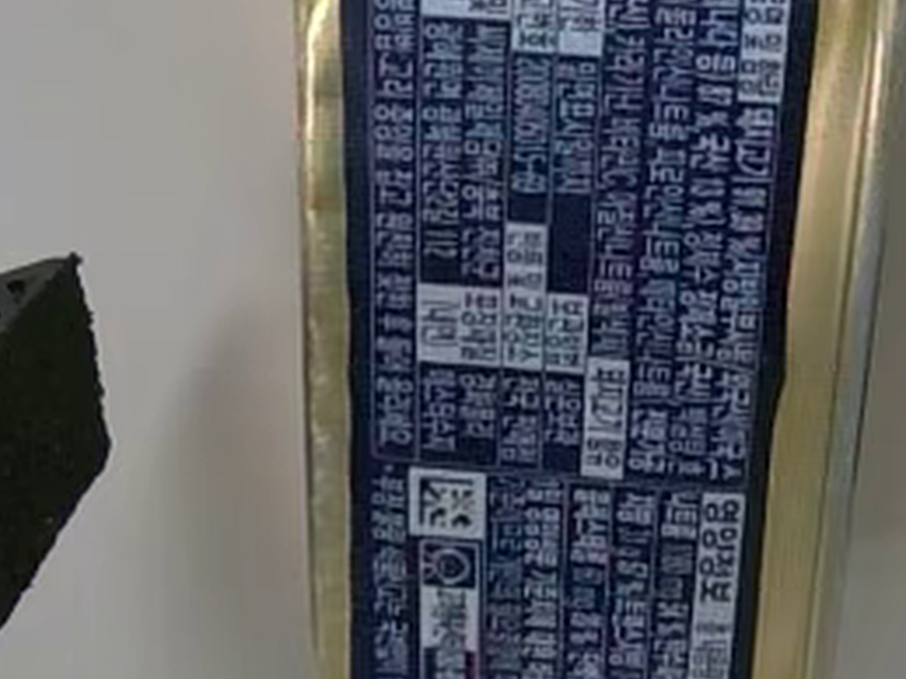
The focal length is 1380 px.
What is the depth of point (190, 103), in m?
0.175
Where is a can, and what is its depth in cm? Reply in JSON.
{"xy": [599, 54], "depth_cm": 11.5}
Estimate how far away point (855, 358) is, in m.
0.123
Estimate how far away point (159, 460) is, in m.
0.193
